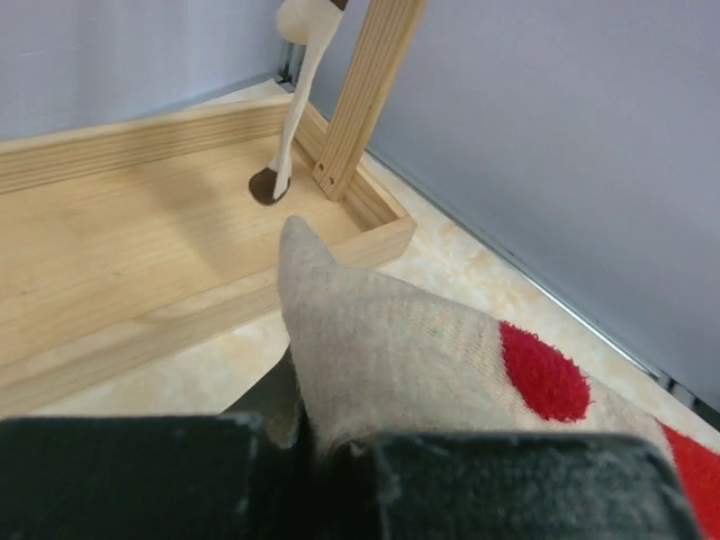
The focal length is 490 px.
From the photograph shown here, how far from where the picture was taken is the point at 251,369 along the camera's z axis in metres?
0.409

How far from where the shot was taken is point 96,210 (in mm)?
453

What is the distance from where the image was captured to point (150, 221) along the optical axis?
0.465 metres

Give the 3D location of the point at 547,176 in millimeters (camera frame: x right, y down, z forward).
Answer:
(220, -111, 592)

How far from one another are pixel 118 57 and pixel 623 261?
2.030ft

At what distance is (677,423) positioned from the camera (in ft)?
1.689

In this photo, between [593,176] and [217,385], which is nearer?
[217,385]

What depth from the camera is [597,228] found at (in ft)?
1.915

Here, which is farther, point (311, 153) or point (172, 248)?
point (311, 153)

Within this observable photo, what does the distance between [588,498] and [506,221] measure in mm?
648

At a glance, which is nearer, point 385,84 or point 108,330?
point 108,330

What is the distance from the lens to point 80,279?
40.4 centimetres

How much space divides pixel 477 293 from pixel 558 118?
0.214 m

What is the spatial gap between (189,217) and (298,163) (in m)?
0.158

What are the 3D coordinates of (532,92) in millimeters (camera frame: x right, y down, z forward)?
(192, -198, 557)

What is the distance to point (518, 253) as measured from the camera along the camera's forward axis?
650 millimetres

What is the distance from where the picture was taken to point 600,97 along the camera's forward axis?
0.519 metres

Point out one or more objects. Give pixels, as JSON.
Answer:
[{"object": "sock", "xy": [403, 338]}]
